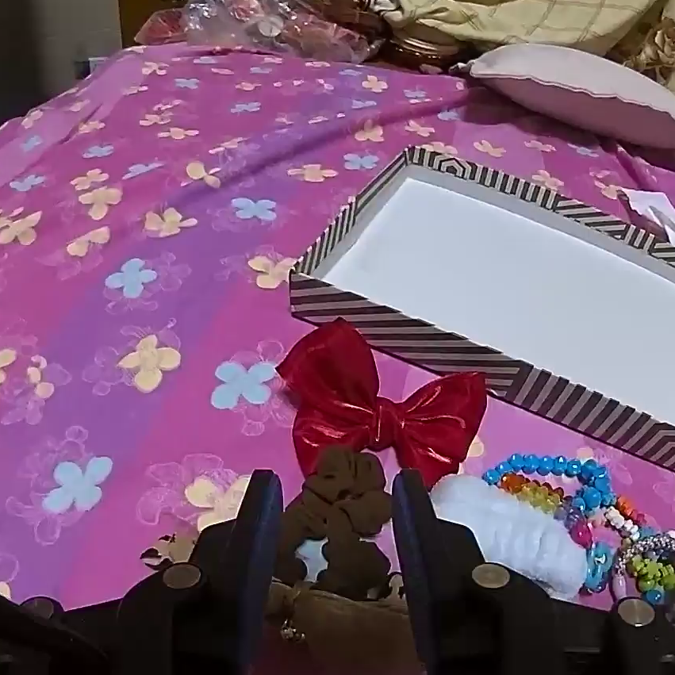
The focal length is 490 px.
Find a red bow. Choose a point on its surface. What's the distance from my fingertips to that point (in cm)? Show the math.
Where the fingertips would meet: at (338, 486), depth ≈ 13.1 cm
Red bow: at (331, 375), depth ≈ 24.7 cm
Ahead = object depth - fingertip depth = 24.7 - 13.1 = 11.6 cm
Right of the fingertips ≈ -0.4 cm
Down from the fingertips ≈ -2.6 cm
Straight-line distance = sqrt(ahead^2 + right^2 + down^2) = sqrt(11.6^2 + (-0.4)^2 + (-2.6)^2) = 11.9 cm
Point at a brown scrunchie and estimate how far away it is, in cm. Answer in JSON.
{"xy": [345, 508], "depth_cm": 21.5}
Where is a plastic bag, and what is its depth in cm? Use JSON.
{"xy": [261, 13], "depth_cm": 83.0}
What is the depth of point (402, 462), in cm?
24.8
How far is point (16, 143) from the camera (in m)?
0.51
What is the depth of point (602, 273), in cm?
38.2
